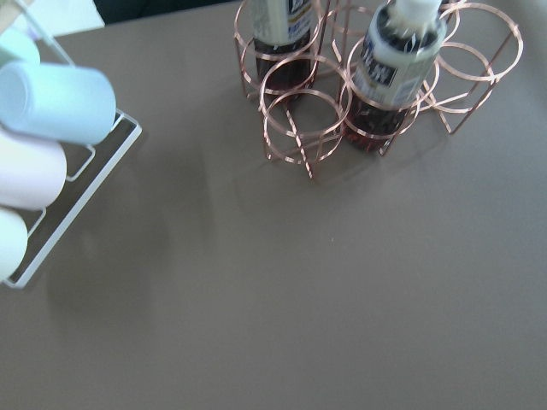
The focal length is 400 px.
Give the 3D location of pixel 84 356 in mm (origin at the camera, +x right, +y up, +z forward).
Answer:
(-195, -153, 407)

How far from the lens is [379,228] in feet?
1.407

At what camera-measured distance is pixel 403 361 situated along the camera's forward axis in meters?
0.397

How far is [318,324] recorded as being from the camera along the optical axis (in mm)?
407

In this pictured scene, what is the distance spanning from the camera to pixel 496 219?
0.427 metres

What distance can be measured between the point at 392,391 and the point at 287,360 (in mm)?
107

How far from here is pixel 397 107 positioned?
1.163 ft

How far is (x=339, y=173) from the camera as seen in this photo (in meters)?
0.444

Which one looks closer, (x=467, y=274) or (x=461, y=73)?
(x=467, y=274)

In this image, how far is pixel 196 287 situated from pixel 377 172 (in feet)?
0.769

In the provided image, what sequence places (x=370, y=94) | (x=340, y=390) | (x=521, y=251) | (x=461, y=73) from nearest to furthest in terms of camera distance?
(x=370, y=94), (x=340, y=390), (x=521, y=251), (x=461, y=73)

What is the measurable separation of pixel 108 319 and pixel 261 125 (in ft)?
0.879

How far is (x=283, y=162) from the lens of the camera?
0.450 metres

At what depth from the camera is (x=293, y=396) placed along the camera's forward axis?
39.2 cm

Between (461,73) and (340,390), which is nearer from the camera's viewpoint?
(340,390)

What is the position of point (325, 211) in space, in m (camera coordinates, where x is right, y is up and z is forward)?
(0.056, -0.005, 0.435)

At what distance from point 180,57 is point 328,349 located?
37.7cm

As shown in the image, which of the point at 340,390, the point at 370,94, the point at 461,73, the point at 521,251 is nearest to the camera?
the point at 370,94

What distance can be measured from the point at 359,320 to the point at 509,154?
25.2cm

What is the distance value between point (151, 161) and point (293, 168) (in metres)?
0.162

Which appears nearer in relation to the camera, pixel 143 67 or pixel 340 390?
pixel 340 390

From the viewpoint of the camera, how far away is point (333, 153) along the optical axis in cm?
45.0

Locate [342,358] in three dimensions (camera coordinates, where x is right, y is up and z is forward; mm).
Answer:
(69, -152, 399)
